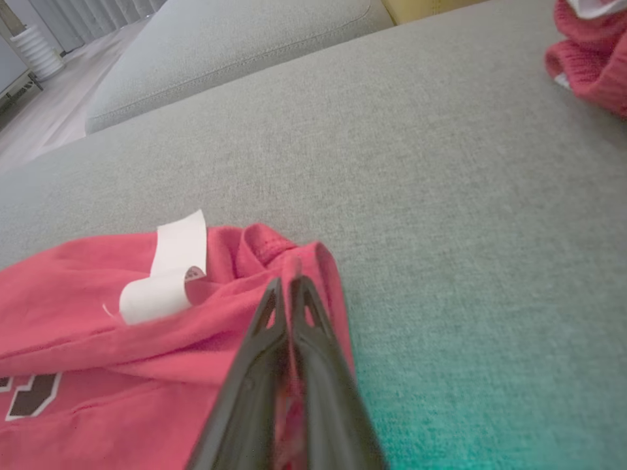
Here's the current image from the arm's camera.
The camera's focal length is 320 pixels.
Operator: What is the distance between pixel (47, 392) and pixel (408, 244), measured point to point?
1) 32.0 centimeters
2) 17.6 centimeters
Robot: 2
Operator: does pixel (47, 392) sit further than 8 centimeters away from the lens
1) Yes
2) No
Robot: 1
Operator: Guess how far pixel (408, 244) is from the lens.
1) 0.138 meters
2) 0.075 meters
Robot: 1
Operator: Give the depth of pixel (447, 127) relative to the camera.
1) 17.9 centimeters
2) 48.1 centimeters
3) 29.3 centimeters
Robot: 1
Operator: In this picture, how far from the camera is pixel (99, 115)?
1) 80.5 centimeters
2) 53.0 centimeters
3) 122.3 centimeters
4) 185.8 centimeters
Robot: 2
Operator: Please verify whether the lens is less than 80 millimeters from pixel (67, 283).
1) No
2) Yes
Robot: 1
